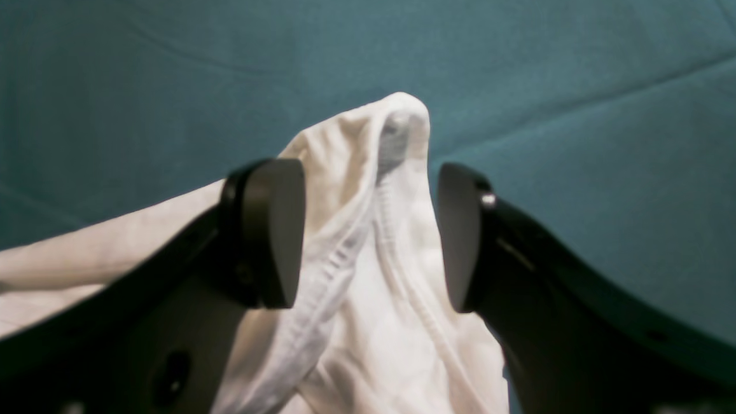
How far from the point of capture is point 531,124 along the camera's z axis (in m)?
0.200

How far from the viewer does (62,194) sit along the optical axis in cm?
20.5

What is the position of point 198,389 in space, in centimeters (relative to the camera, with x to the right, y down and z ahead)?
(-3.6, 3.8, 7.3)

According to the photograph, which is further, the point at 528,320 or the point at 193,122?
the point at 193,122

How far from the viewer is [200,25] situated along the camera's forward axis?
0.226m

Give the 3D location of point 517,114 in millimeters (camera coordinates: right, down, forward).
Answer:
(87, -54, 202)

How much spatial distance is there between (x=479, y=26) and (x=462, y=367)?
19.7 centimetres

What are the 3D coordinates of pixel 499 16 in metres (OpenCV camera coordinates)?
(0.082, -0.119, 0.216)

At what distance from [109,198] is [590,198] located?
0.897 feet

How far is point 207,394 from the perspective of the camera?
7.6 cm

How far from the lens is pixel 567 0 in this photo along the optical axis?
8.50 inches

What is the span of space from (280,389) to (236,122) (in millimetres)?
149

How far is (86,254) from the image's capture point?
0.569 ft

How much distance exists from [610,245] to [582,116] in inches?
2.95

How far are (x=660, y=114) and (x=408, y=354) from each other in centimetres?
19.5

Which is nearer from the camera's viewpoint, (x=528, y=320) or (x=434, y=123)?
(x=528, y=320)

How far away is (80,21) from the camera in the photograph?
0.230m

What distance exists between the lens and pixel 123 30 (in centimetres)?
22.7

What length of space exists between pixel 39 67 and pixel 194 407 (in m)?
0.271

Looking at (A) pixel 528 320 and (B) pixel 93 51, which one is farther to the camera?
(B) pixel 93 51

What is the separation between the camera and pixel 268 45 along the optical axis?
22.0 centimetres
